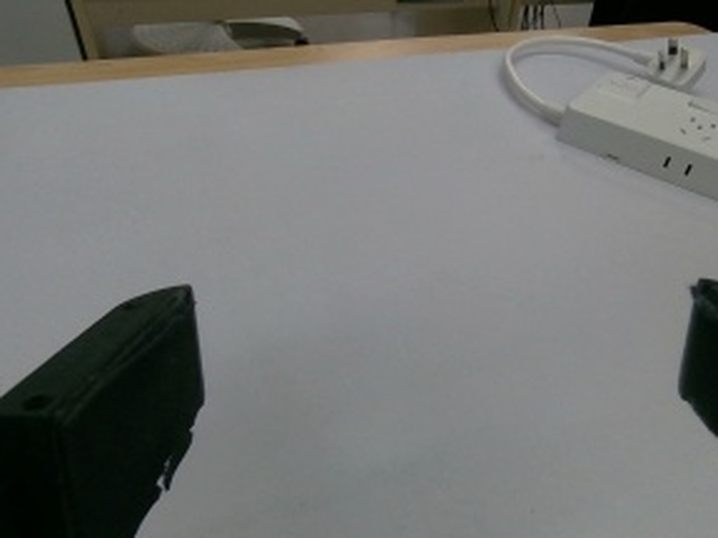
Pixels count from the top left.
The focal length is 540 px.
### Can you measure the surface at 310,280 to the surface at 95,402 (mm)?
Looks like 181mm.

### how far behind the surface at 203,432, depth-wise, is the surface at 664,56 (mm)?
Roughly 235mm farther from the camera.

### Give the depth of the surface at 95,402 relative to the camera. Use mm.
That's 64mm.

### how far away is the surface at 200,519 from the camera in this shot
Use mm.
About 164mm.

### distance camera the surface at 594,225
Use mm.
The surface at 594,225 sits about 286mm away.

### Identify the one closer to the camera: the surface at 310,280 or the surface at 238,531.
Looks like the surface at 238,531.

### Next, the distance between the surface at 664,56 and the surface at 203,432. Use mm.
~442mm

